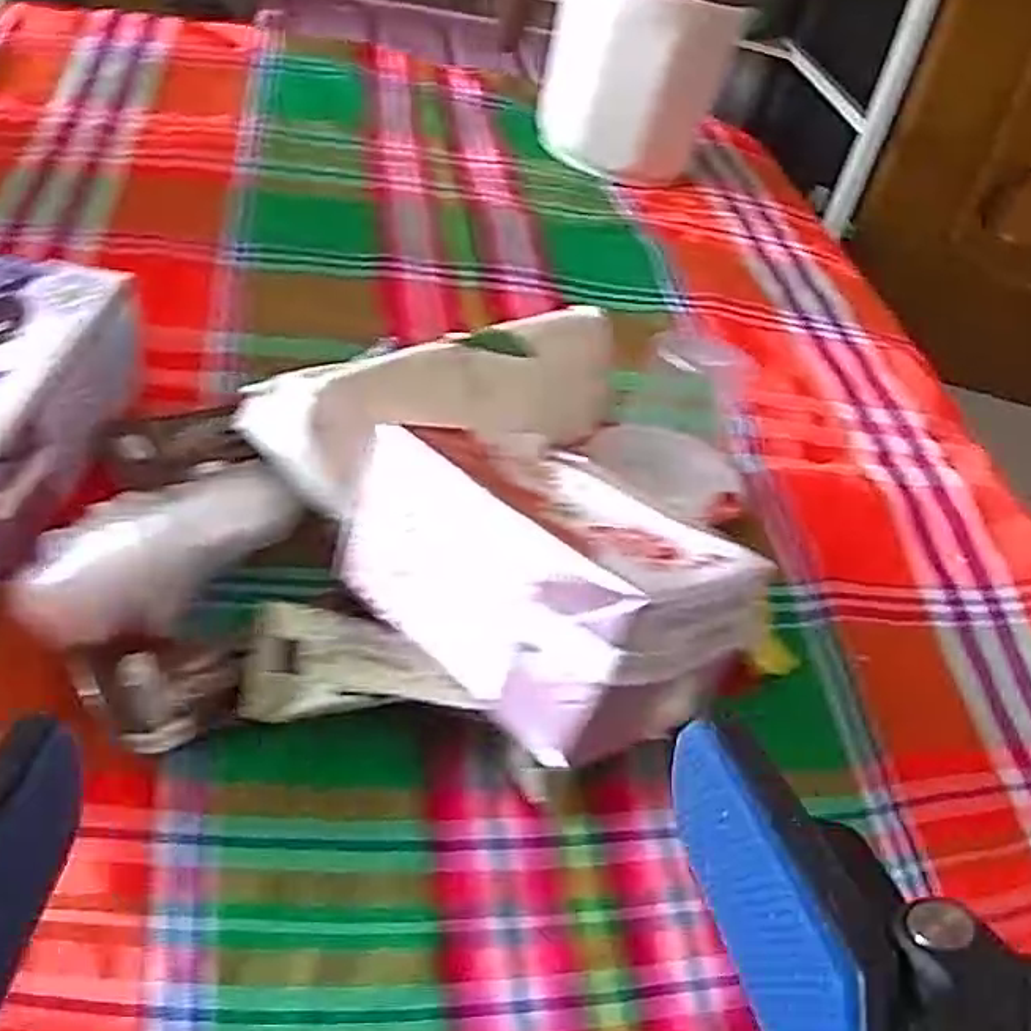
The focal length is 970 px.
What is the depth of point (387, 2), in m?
1.17
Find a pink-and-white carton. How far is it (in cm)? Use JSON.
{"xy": [591, 618], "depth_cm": 15.8}
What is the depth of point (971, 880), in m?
0.18
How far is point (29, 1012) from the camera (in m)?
0.14
